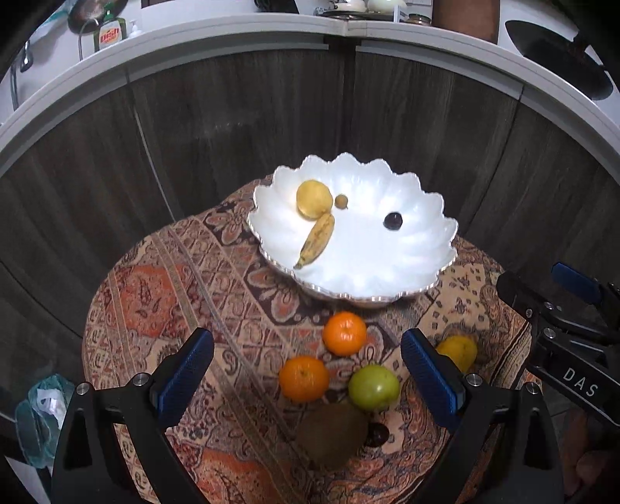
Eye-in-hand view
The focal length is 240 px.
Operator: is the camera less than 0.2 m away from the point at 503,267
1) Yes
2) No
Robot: 2
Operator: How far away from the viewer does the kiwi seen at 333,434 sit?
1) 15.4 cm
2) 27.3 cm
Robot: 1
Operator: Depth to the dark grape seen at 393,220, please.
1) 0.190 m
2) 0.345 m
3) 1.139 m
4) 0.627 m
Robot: 2
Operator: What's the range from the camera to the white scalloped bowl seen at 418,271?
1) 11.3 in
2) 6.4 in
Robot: 1
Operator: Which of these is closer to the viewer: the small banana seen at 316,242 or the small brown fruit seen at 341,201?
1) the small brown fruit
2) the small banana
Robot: 2
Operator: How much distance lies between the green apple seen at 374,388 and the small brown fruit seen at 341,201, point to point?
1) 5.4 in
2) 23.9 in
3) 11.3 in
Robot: 3
